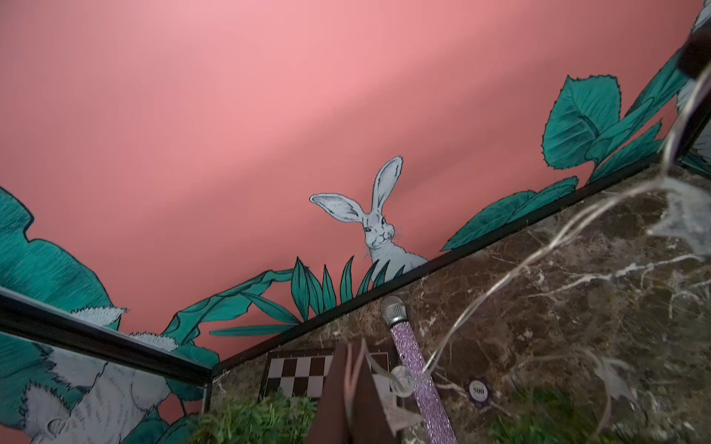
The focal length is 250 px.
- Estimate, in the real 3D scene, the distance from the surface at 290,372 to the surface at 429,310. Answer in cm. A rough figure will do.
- 31 cm.
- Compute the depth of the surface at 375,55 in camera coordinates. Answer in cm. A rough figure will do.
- 32 cm.
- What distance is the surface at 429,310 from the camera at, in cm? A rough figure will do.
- 51 cm.
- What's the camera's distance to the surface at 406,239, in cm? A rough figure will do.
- 54 cm.
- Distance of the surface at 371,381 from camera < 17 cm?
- Yes.
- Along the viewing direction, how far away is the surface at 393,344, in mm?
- 475 mm.
